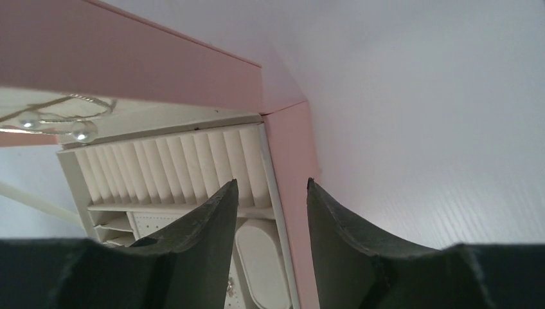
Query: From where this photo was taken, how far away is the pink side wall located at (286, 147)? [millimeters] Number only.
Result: 185
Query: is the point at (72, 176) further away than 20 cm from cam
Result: Yes.
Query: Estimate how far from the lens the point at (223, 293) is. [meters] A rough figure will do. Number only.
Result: 0.11
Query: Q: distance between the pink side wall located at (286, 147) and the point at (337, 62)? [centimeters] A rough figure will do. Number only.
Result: 8
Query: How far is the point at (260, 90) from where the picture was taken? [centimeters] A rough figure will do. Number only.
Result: 16
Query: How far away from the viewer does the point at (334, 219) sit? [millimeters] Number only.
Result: 94
